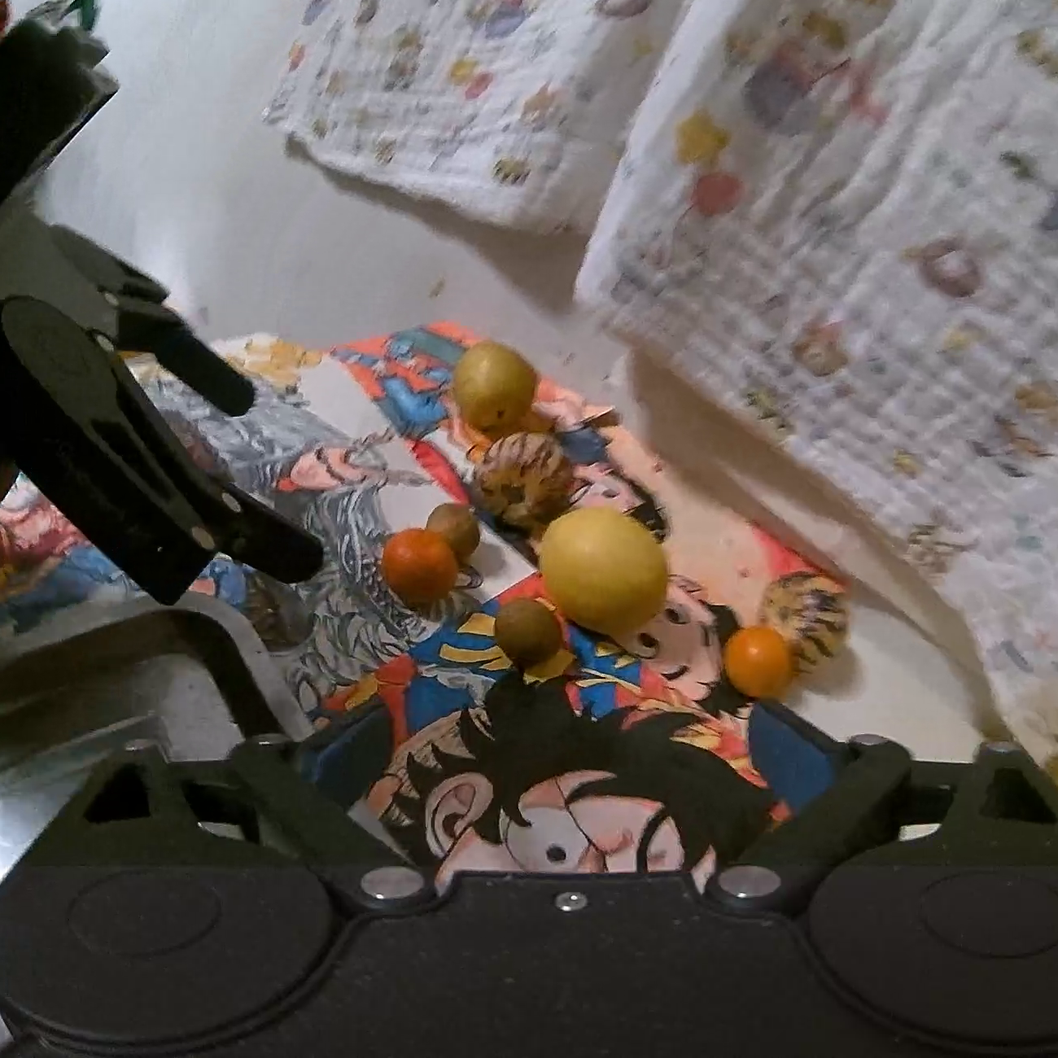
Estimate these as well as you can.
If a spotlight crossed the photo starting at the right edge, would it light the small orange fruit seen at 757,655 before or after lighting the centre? before
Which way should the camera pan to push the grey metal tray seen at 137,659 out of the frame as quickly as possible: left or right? right
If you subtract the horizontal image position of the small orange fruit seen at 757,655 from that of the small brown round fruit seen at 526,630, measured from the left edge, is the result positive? no
